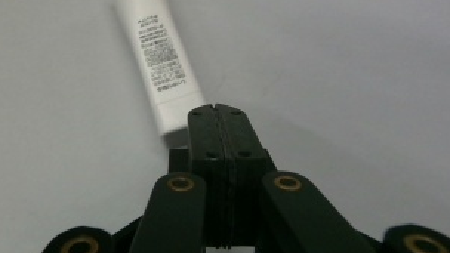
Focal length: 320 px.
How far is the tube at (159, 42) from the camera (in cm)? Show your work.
Physical span: about 2.2 cm
Edges: (133, 52), (178, 36)
Apparent span = sqrt((178 - 133)^2 + (52 - 36)^2) = 48 px
Depth = focal length * physical span / apparent span = 320 * 2.2 / 48 = 14.7 cm
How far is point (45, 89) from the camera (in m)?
0.147
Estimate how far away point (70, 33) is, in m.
0.161
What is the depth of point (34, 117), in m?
0.141
